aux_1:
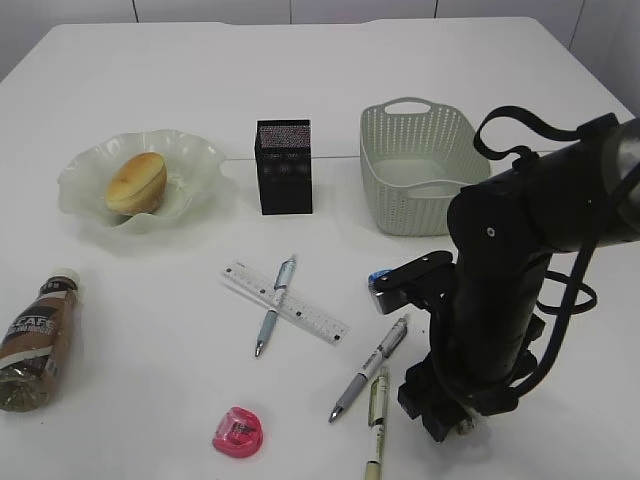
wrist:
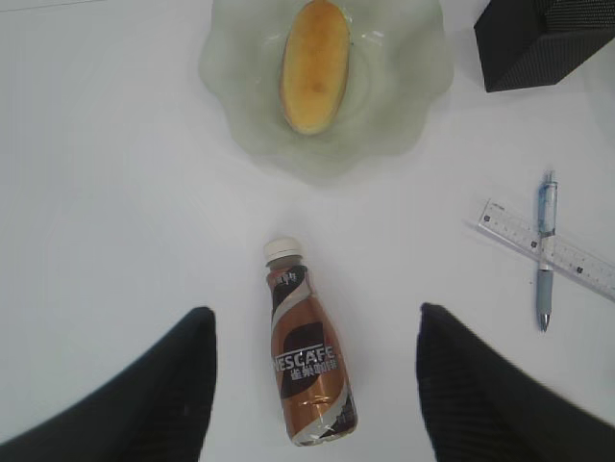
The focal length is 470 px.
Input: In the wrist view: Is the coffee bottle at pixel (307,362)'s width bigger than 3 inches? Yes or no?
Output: No.
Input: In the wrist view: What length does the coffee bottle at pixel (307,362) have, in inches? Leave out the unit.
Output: 6.4
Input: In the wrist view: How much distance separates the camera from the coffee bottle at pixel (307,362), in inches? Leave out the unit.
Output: 14.6
